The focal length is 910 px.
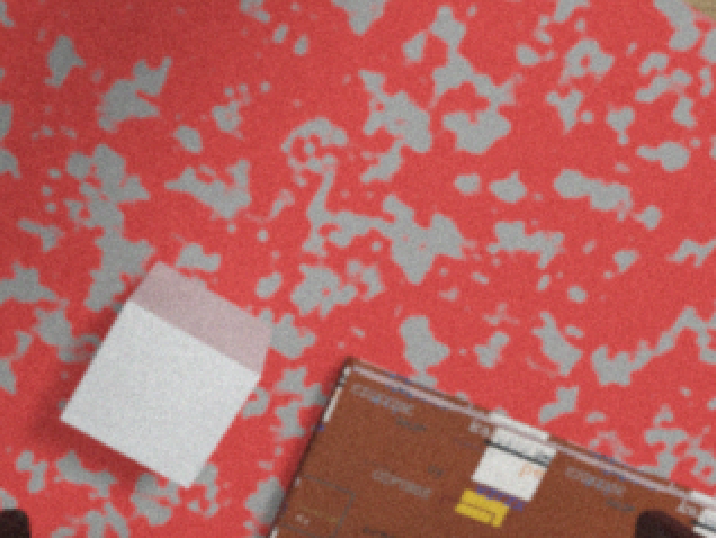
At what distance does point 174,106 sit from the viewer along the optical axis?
237mm

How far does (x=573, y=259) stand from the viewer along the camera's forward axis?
0.249 metres

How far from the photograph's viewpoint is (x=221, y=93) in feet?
0.775

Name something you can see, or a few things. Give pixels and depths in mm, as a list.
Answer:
- cube [169, 374]: 218 mm

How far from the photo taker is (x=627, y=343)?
0.255 metres

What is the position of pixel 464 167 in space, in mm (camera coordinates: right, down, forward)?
(28, -26, 242)

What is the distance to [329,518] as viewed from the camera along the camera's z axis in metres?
0.257

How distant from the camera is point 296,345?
25.5cm

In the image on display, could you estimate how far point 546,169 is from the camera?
0.795 ft

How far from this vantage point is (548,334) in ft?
0.834
